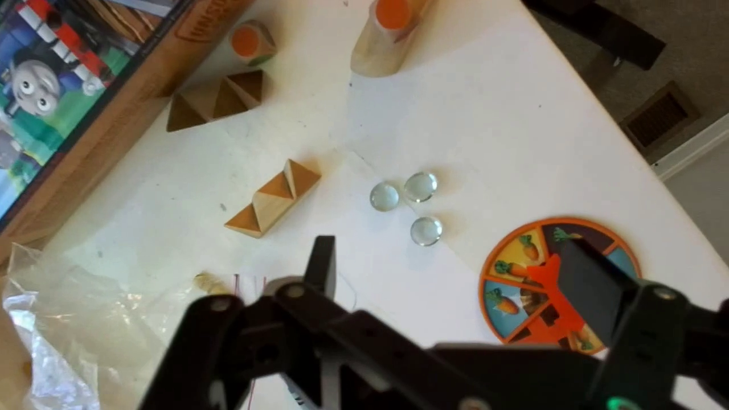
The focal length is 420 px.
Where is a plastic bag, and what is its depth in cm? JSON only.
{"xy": [94, 329], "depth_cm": 25.1}
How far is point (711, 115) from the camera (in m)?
1.123
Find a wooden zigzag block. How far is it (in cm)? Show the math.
Position in the image: (279, 194)
Endpoints: (241, 232), (305, 168)
Size in pixels = sqrt((305 - 241)**2 + (232 - 168)**2) = 91 px
Physical size ~ 5.8 cm
Distance = focal length * physical size / size in pixels = 420 * 5.8 / 91 = 26.8 cm
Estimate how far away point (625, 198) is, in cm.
24.2
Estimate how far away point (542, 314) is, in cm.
26.4
